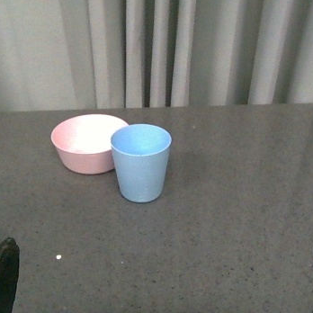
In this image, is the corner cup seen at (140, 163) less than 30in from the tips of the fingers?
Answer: Yes
